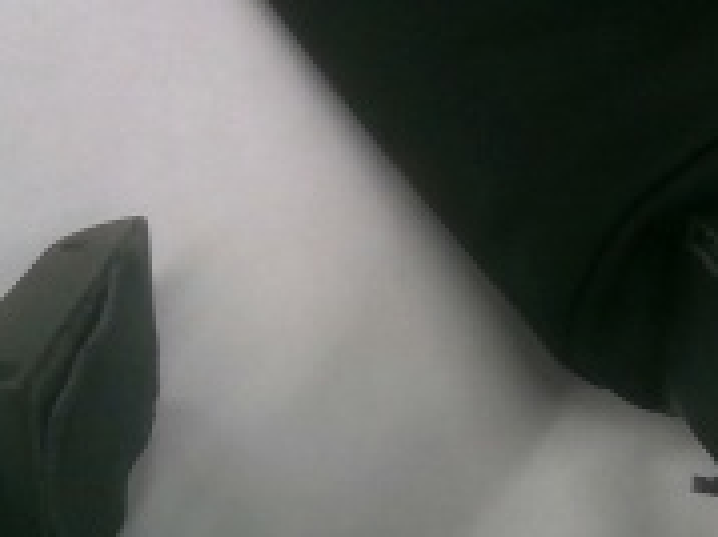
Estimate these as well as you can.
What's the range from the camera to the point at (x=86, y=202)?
About 116mm
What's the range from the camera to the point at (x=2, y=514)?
About 66mm
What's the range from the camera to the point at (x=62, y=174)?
About 117mm
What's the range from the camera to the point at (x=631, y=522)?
About 118mm
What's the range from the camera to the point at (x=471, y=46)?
About 118mm
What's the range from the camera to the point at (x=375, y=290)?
About 122mm
